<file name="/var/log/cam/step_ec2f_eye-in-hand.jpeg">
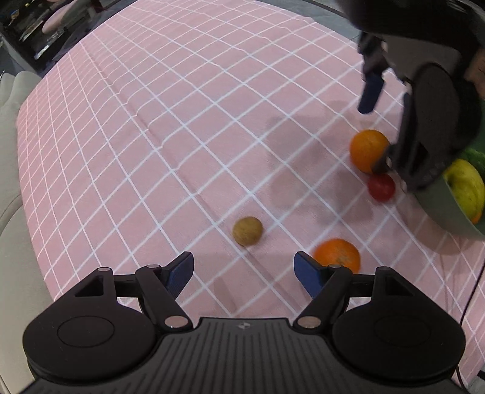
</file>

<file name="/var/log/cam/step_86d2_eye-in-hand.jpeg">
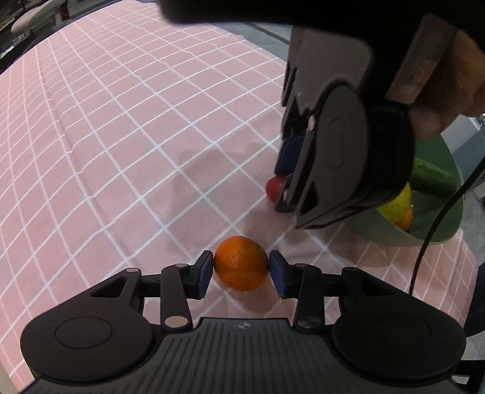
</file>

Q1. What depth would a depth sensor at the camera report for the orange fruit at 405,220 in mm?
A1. 187

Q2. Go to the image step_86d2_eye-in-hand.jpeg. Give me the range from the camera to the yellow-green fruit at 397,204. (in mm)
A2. 182

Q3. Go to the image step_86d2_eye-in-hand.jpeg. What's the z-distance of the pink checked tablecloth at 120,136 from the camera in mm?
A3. 220

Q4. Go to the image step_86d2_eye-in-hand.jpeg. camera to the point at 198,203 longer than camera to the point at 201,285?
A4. Yes.

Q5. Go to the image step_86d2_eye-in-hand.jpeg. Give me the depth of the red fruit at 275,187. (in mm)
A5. 194

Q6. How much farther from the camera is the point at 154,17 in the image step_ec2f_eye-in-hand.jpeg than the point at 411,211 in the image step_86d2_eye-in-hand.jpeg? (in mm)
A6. 169

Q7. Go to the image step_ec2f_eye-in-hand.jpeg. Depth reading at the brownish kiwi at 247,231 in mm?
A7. 190

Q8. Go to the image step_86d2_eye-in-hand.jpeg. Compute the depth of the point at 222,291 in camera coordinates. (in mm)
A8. 175

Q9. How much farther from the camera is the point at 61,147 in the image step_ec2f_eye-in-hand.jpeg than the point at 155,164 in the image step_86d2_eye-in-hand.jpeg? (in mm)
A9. 70

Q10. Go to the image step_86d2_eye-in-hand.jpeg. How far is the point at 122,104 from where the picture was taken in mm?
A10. 239

